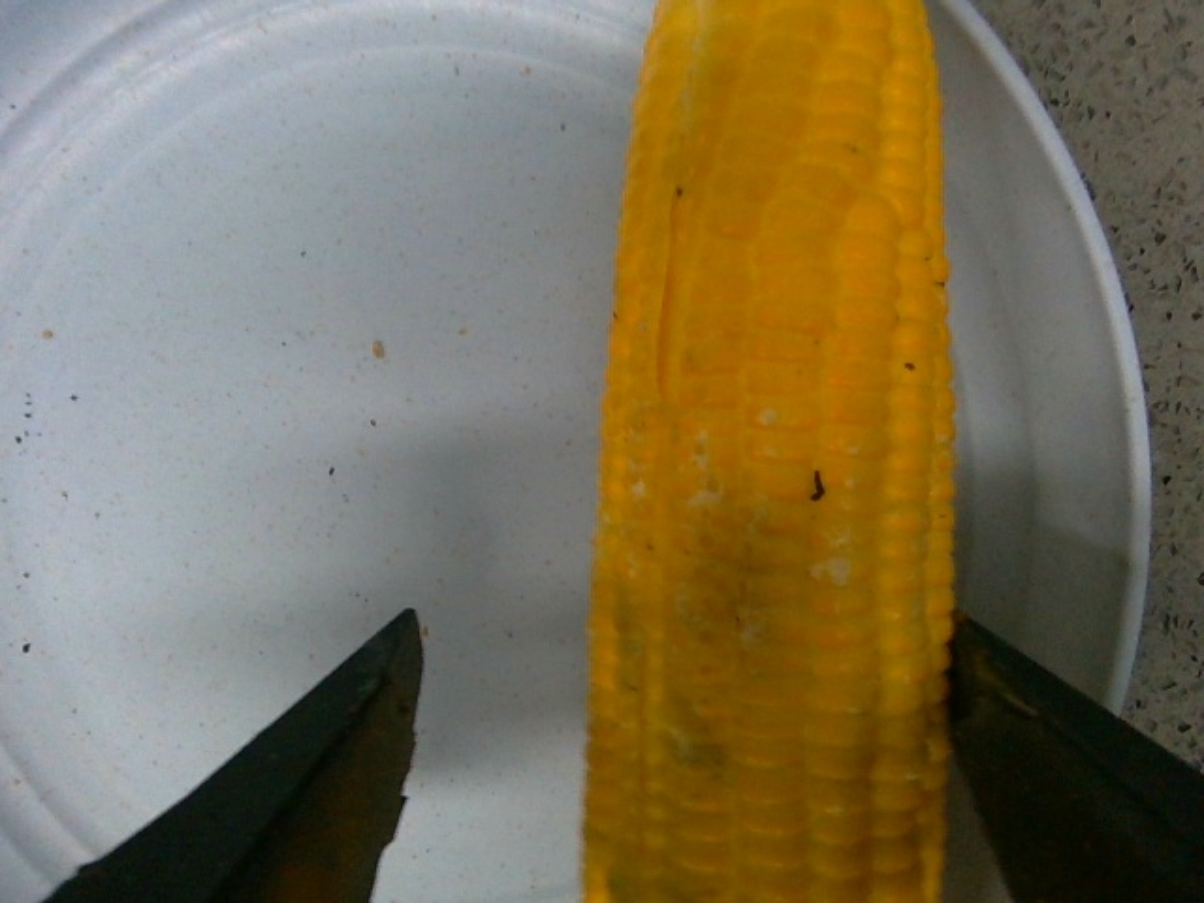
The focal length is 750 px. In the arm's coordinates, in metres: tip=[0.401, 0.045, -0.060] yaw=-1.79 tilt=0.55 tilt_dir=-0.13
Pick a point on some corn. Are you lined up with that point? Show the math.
Corn: pixel (766, 753)
Where the gripper would land: (661, 628)
Gap right in the image ≈ 0.012 m
Gap up in the image ≈ -0.012 m
Image right, in the arm's axes = (cos(yaw), sin(yaw)) = (cos(-1.79), sin(-1.79)) = (-0.217, -0.976)
Image up, in the arm's axes = (-sin(yaw), cos(yaw)) = (0.976, -0.217)
Move = gap right * image right + gap up * image up = 0.012 * (-0.217, -0.976) + (-0.012) * (0.976, -0.217) = (-0.014, -0.009) m
Goal = tip + move = (0.401, 0.045) + (-0.014, -0.009) = (0.387, 0.036) m
Distance to move = sqrt((-0.014)^2 + (-0.009)^2) = 0.017 m
Lined up (within 0.02 m)? 0.017 < 0.02, so yes
